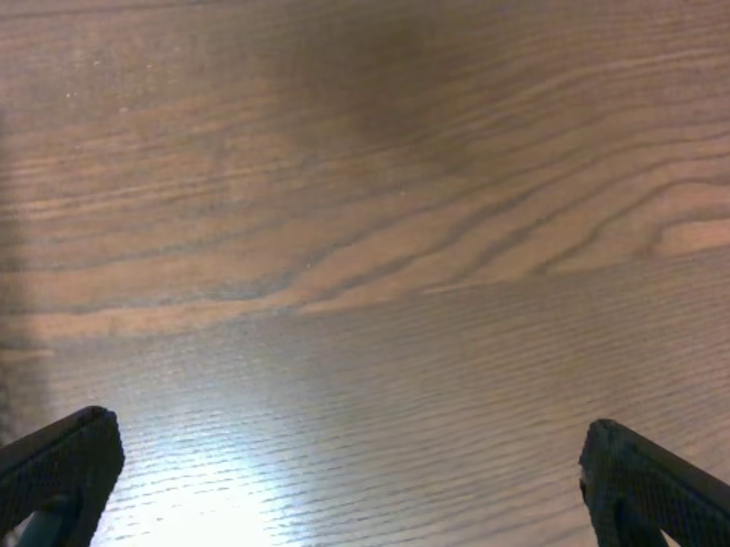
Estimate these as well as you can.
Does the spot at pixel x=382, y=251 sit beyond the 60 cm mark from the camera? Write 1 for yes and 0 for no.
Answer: 0
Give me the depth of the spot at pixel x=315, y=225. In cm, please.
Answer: roughly 29.0 cm
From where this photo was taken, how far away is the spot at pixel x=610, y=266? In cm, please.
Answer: roughly 30.5 cm
